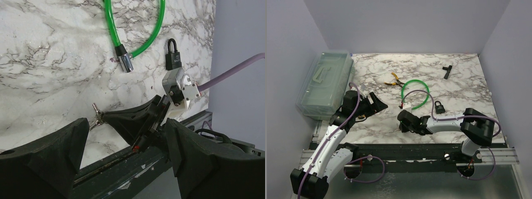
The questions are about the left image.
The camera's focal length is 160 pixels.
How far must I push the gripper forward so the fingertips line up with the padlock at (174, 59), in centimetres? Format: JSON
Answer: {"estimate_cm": 30.9}
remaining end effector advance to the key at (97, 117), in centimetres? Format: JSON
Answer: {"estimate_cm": 10.5}
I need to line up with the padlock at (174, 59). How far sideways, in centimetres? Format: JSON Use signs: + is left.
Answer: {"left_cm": -12.2}
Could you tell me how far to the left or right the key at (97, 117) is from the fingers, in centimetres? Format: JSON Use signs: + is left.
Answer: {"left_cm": 6.6}
